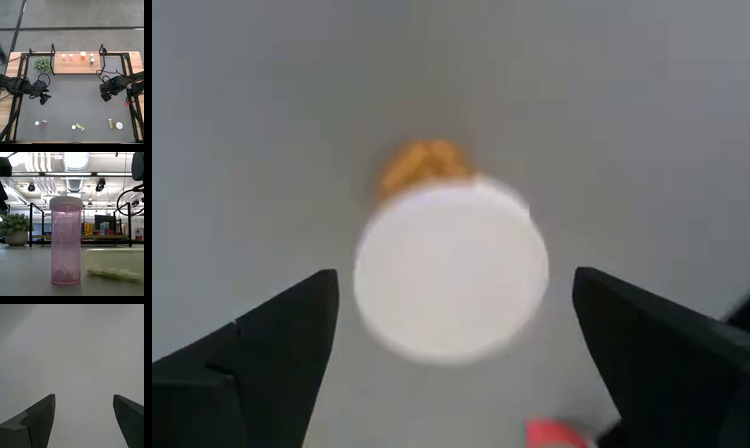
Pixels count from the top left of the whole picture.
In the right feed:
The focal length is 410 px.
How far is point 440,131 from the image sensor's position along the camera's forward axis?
14.3 centimetres

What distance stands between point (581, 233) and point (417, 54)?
95mm

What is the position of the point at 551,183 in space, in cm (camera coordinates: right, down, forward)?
(3.8, -1.6, 15.8)

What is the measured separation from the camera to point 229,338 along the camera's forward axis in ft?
0.21

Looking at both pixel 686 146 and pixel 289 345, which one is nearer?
pixel 289 345

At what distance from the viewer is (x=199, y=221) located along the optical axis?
0.14 m

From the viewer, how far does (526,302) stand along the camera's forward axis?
10.2cm

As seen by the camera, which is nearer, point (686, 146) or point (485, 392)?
point (686, 146)

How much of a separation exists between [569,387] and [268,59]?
7.67 inches

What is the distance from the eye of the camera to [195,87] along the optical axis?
126mm

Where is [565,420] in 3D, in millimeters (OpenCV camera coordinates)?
(60, 102, 213)

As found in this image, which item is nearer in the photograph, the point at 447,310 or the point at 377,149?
the point at 447,310

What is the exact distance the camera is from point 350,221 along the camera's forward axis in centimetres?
15.2

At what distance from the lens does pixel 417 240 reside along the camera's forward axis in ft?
0.31

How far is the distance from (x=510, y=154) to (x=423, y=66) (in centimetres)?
4.4

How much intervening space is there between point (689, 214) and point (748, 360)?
12.3 cm

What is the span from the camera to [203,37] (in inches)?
4.76
